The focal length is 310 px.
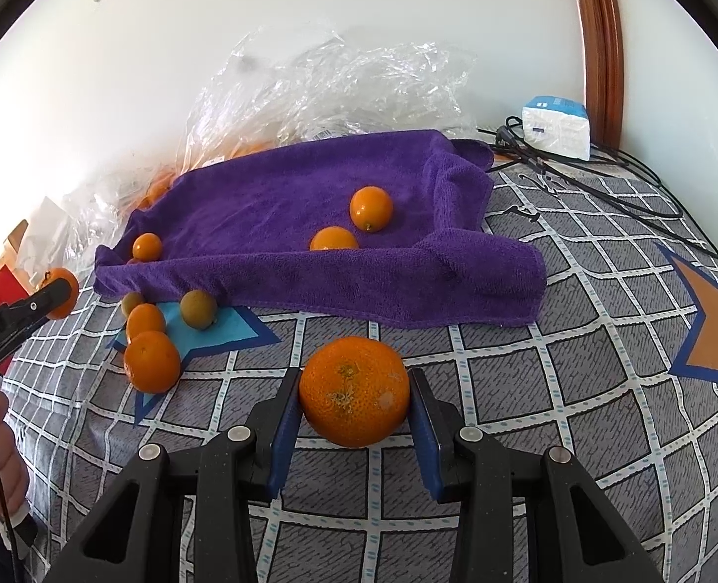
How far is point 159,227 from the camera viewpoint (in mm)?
297

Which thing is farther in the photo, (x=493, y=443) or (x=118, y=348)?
(x=118, y=348)

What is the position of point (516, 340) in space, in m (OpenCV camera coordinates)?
(0.080, 0.024, 0.139)

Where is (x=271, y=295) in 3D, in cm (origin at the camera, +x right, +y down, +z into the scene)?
(-5.3, 0.3, 18.2)

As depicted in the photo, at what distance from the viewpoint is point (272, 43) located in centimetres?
33.4

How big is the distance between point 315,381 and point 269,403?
0.055 ft

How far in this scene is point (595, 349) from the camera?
0.117m

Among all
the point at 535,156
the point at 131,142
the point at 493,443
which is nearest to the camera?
the point at 493,443

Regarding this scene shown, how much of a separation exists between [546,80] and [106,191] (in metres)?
0.741

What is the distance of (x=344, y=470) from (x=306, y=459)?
1.8 cm

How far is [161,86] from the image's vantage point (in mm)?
359

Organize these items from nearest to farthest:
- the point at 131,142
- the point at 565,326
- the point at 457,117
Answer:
the point at 565,326 → the point at 457,117 → the point at 131,142

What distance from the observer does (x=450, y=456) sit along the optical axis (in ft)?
0.218

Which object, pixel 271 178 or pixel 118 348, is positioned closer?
pixel 118 348

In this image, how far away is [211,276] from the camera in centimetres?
18.4

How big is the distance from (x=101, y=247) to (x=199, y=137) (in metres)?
0.246

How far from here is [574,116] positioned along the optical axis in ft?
0.797

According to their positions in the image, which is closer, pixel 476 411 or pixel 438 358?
pixel 476 411

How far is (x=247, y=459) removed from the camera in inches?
2.62

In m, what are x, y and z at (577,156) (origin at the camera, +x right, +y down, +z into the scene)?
(0.264, -0.165, 0.273)

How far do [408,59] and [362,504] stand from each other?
0.410 meters

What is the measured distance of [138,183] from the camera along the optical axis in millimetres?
372

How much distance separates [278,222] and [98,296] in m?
0.228
